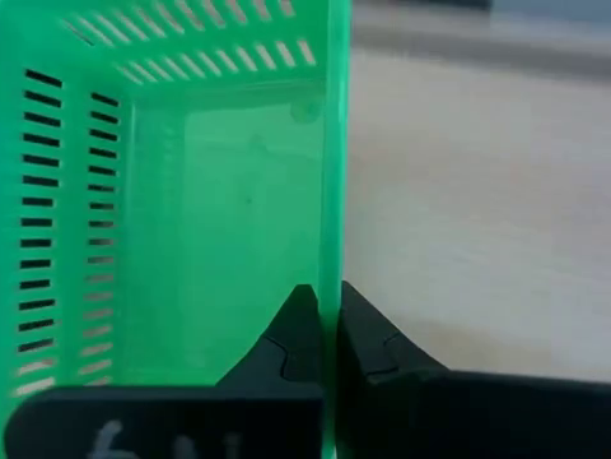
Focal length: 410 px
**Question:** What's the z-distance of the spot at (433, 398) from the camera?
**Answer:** ~4.4 cm.

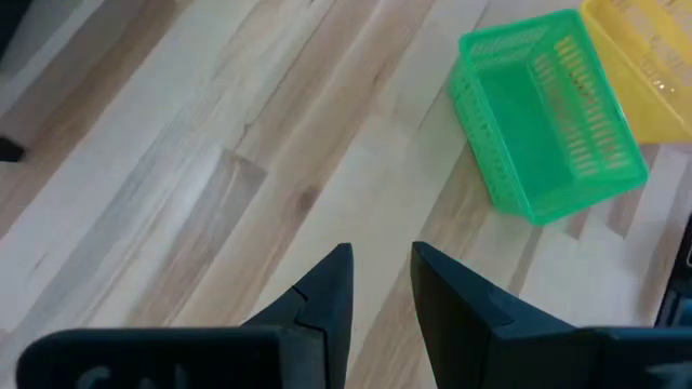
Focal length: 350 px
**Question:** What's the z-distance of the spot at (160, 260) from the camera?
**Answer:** ~25.7 cm.

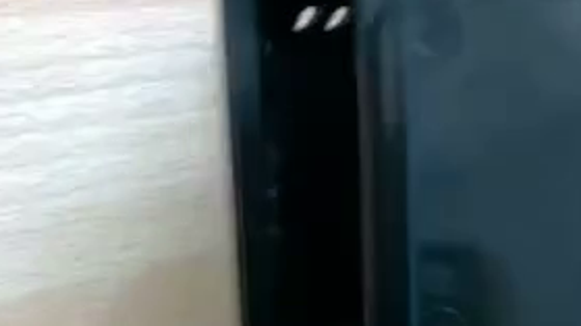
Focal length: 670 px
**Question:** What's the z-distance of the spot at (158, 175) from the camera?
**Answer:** ~16.9 cm.

